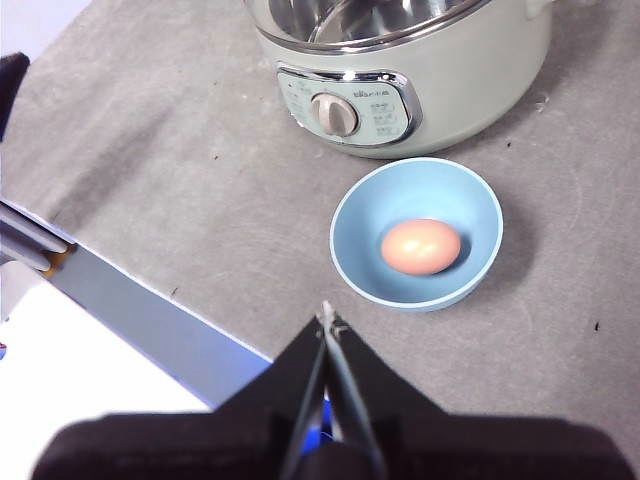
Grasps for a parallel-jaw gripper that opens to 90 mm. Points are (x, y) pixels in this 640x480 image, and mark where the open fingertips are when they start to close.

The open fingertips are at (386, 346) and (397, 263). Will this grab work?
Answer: Yes

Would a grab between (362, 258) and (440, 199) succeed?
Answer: No

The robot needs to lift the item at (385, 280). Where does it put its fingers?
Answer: [[330, 273], [410, 249]]

